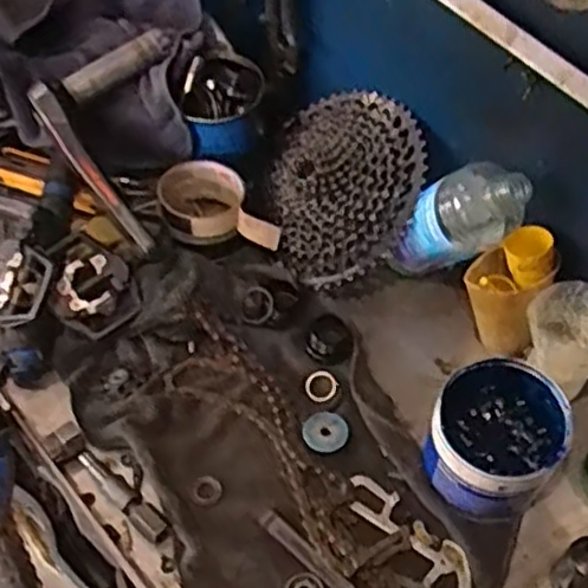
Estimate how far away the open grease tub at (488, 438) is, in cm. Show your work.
Edges: (494, 357), (494, 520)
Physical size ≈ 12.8 cm
Size in the image = 520 − 357 = 163 px
Focal length ≈ 790 px
Depth = focal length × physical size ÷ size in the image = 790 × 12.8 ÷ 163 = 62.0 cm
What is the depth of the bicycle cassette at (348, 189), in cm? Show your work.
Edges: (341, 92), (341, 285)
Physical size ≈ 18.0 cm
Size in the image = 285 − 92 = 193 px
Depth = focal length × physical size ÷ size in the image = 790 × 18.0 ÷ 193 = 73.7 cm
